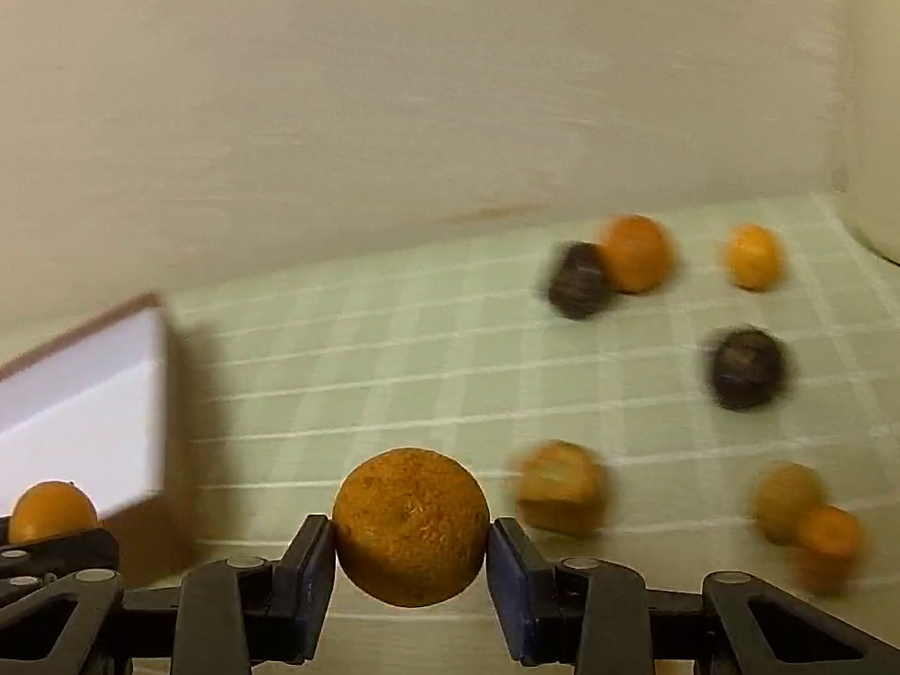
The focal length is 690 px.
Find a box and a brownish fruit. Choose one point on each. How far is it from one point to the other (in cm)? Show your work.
Box: pixel (89, 412), depth ~ 42.3 cm
Brownish fruit: pixel (410, 514), depth ~ 13.3 cm
Gap in the image plane ~ 21.3 cm
Depth gap = 42.3 - 13.3 = 29.0 cm
Total distance = sqrt(gap in the image plane**2 + depth gap**2) = sqrt(21.3**2 + 29.0**2) = 36.0 cm
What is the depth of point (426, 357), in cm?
36.6
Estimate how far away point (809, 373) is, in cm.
27.3
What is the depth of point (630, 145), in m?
0.419
